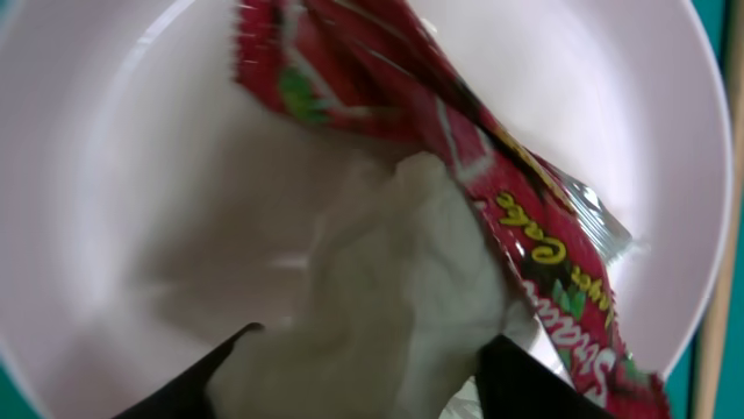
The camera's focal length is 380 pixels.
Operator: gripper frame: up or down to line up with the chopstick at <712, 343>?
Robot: You'd move down.
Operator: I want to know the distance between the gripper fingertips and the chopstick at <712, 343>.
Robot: The chopstick at <712, 343> is 12.9 centimetres away.
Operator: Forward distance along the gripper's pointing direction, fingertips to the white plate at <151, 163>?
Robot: 2.3 centimetres or so.
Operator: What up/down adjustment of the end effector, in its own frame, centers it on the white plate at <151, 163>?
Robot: Shift 4.0 centimetres up.
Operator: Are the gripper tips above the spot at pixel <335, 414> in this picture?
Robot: Yes.
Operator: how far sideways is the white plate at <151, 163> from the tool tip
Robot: 5.7 centimetres to the left, roughly.
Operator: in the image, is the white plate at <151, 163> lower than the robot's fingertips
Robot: No.
